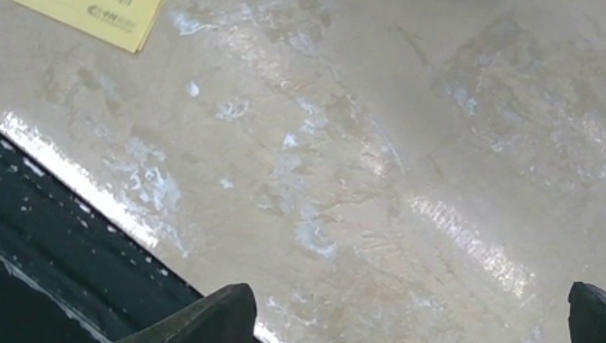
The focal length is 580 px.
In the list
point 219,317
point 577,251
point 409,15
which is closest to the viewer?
point 219,317

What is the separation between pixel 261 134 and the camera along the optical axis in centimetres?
42.9

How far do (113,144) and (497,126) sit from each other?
274 millimetres

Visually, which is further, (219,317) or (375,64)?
(375,64)

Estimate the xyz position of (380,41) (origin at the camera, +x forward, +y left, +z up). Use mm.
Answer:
(425, -57, 93)

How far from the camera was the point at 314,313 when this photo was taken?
41.1 centimetres

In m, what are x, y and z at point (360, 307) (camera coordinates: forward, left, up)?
(0.407, -0.041, -0.097)

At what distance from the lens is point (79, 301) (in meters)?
0.43

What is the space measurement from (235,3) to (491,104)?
19.7 centimetres

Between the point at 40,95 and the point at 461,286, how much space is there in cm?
32.7

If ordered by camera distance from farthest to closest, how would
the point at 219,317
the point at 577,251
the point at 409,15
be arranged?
the point at 409,15, the point at 577,251, the point at 219,317

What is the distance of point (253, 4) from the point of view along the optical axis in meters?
0.44

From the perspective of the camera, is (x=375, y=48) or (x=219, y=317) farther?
(x=375, y=48)

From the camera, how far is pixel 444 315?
15.69 inches

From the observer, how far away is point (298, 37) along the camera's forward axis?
0.43 m

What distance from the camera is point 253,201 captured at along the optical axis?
0.42 m

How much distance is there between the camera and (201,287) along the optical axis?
42.2 cm

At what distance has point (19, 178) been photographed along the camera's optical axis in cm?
44.3

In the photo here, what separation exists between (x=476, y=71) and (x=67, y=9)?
293 mm

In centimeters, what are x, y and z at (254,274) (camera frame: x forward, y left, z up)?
(41.9, 3.3, -7.4)

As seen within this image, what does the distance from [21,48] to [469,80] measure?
0.32 meters

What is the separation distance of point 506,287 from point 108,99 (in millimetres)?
314

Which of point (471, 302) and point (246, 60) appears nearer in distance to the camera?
point (471, 302)
